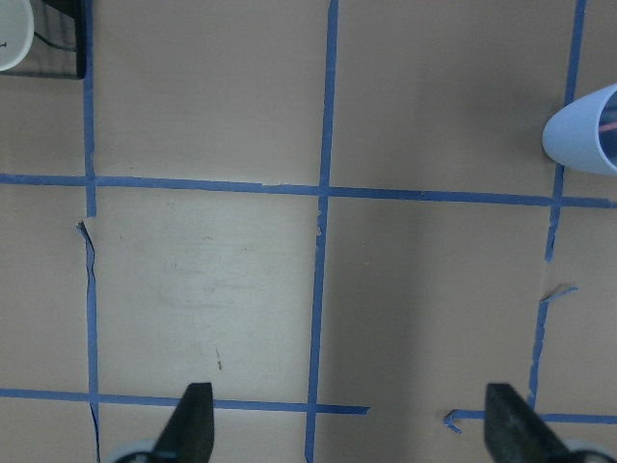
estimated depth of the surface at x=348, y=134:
45.4 cm
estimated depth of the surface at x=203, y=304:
47.9 cm
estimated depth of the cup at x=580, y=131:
37.1 cm
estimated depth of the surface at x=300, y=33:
44.1 cm
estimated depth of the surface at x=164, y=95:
45.0 cm
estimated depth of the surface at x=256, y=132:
45.4 cm
